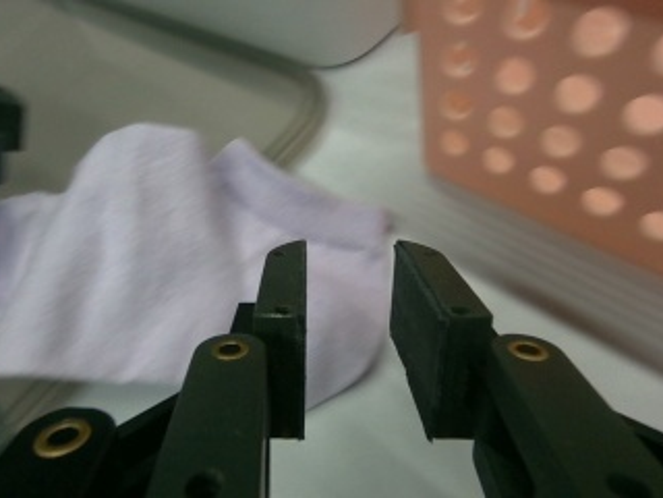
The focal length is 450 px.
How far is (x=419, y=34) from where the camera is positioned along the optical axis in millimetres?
120

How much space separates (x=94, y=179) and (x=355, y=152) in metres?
0.097

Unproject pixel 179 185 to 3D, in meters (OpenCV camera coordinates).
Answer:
(-0.053, -0.022, 0.155)

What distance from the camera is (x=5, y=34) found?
0.280 metres

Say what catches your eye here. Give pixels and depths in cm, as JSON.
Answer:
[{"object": "sock", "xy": [131, 239], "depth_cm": 14.5}]

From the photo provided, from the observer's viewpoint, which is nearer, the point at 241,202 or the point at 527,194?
the point at 527,194

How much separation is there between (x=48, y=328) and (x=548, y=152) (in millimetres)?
155

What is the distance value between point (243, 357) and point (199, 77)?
192mm

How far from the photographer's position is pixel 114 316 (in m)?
0.139

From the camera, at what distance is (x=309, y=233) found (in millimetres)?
161

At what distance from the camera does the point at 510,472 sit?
0.214ft

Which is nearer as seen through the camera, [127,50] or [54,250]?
[54,250]

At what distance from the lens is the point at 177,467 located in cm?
4.8

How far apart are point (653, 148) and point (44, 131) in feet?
0.808

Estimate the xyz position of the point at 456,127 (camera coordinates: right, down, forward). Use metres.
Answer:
(0.038, -0.037, 0.138)

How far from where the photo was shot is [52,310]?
0.136 m

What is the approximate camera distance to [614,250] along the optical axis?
5.32 inches

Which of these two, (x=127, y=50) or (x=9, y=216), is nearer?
(x=9, y=216)
